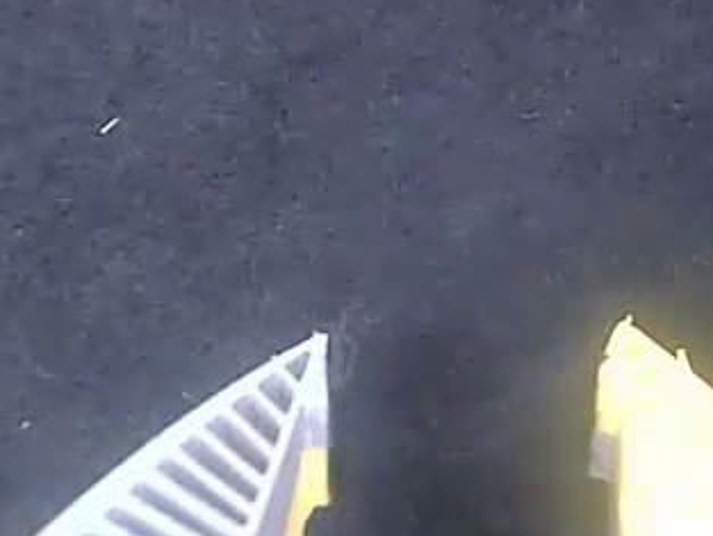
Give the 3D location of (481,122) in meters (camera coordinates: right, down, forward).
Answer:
(0.019, -0.022, 0.152)

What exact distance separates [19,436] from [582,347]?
3.23 inches

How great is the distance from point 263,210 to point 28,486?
0.164 ft

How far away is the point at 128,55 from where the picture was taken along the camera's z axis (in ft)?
0.480

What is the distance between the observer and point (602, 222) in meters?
0.156

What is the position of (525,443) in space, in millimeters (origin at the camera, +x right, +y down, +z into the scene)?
(26, 27, 158)

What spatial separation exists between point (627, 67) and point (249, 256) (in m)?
0.064

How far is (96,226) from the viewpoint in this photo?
0.148 m

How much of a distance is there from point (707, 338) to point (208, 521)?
93mm

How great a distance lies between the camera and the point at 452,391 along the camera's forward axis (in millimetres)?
156

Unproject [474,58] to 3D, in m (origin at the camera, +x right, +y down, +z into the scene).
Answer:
(0.017, -0.031, 0.151)

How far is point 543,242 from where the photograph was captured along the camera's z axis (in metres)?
0.155

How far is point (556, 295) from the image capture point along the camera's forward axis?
15.6 centimetres

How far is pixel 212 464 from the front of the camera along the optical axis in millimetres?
106

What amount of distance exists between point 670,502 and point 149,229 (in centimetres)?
8.3

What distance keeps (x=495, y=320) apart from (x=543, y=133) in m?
0.029

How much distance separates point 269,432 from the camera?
113 mm

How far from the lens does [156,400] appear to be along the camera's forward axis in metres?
0.151
